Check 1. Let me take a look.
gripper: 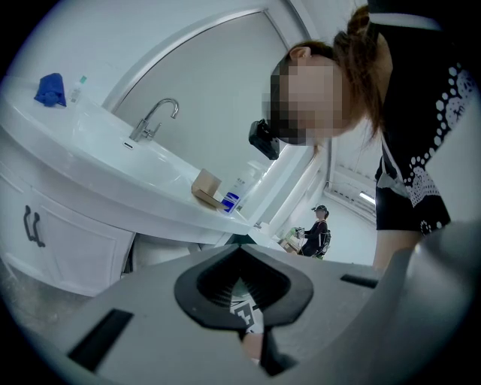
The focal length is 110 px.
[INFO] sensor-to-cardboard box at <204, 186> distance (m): 0.54
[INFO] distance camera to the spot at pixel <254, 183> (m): 0.46
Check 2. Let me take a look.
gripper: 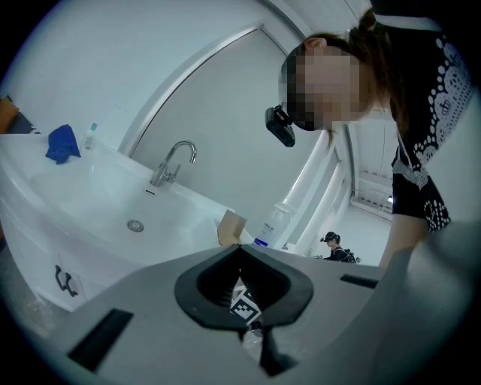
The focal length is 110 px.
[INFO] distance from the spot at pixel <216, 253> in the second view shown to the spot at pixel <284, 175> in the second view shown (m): 1.31
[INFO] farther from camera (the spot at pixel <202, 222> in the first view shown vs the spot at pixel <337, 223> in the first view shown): spot at pixel <337, 223> in the first view shown
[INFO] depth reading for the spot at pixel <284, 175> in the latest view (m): 1.26
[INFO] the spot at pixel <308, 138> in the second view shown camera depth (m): 1.30
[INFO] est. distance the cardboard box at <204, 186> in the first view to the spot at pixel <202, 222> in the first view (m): 0.28
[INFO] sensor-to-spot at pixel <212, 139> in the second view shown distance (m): 0.76
